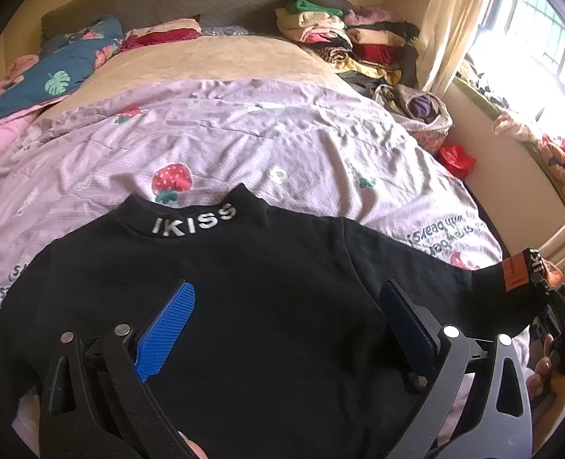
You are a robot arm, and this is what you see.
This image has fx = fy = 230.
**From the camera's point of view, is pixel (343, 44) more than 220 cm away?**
No.

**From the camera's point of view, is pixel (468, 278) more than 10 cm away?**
Yes.

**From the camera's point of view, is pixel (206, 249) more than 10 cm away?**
Yes.

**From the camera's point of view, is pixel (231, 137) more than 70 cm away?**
No.

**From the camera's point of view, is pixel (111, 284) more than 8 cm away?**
Yes.

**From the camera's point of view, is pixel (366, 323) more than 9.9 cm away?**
Yes.

